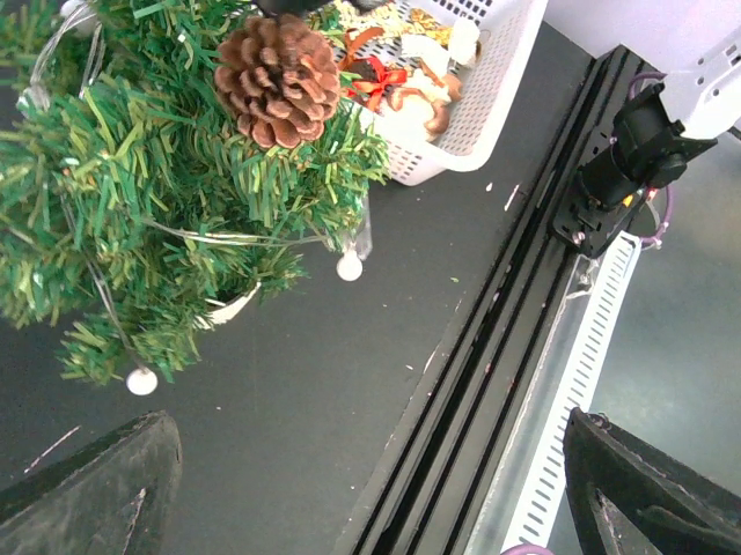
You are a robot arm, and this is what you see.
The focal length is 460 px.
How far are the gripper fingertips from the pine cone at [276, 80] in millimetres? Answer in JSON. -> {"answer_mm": 116}
